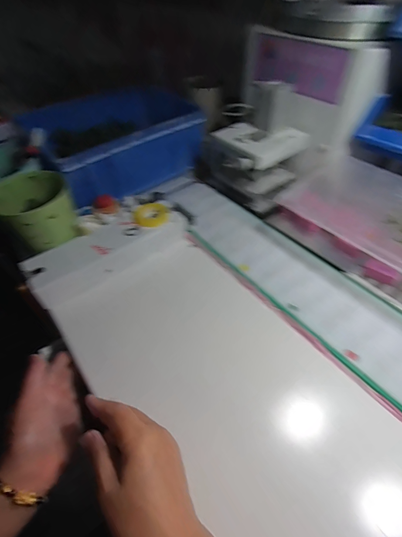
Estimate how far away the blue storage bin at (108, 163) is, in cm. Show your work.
Endpoints: (43, 161), (204, 121)
True span ≈ 37.1 cm
Apparent span = √((204 - 43)² + (161 - 121)²) = 166 px
Focal length ≈ 290 px
Depth = focal length · true span / apparent span = 290 · 37.1 / 166 = 64.8 cm
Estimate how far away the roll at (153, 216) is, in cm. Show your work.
Endpoints: (133, 215), (169, 215)
True span ≈ 6.2 cm
Apparent span = 169 - 133 = 36 px
Depth = focal length · true span / apparent span = 290 · 6.2 / 36 = 49.9 cm
